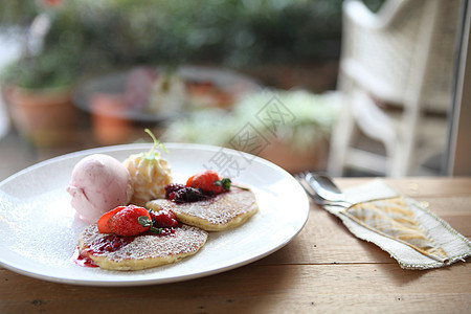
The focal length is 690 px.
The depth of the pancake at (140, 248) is 56.2 cm.
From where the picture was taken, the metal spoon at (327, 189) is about 69.1 cm away.
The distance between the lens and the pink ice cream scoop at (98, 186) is 63.3 cm.
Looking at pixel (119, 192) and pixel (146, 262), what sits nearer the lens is pixel (146, 262).
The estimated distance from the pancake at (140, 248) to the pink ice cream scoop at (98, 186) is 9.9 cm.
